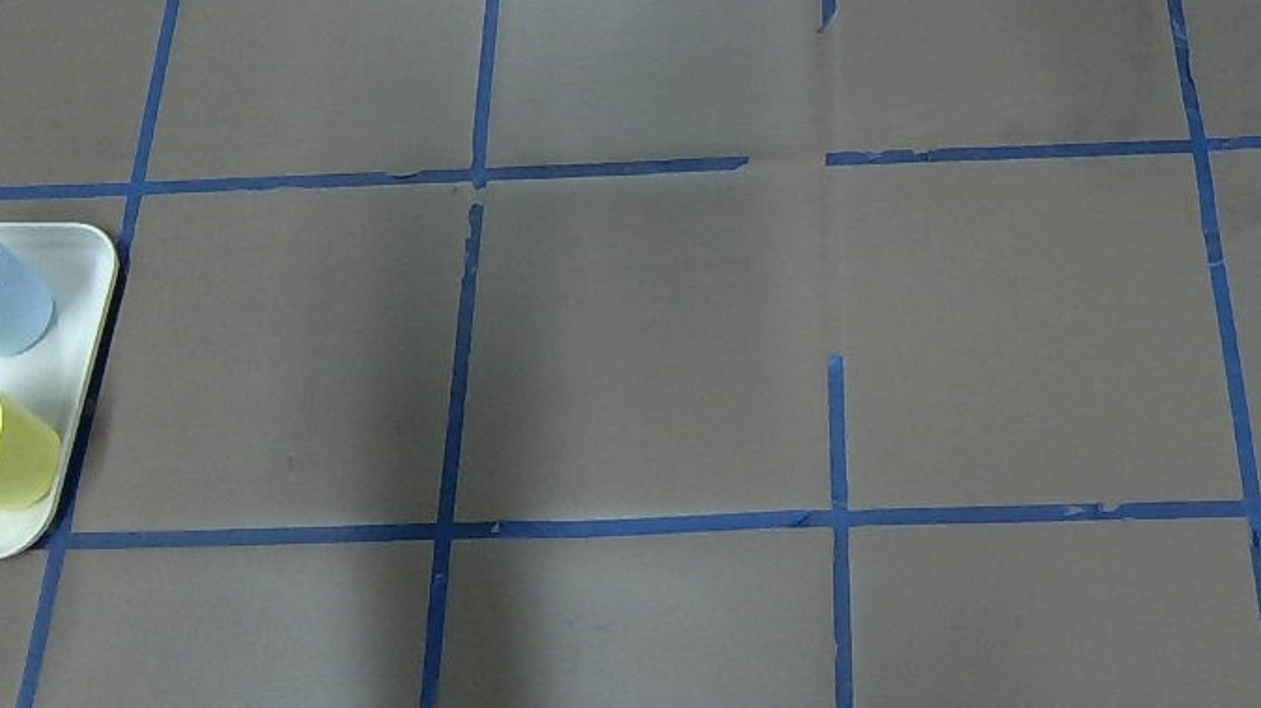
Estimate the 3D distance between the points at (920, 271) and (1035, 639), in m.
0.233
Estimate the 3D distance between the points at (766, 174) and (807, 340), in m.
0.121
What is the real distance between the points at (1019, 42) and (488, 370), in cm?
42.2
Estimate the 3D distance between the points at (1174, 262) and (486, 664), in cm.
48.8
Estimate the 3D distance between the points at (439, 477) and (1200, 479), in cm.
46.4
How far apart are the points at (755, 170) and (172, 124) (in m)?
0.416
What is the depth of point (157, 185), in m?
0.903
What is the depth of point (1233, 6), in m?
0.916
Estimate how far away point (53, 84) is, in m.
0.945
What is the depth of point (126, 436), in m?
0.830
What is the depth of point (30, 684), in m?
0.771
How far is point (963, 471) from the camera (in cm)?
79.5
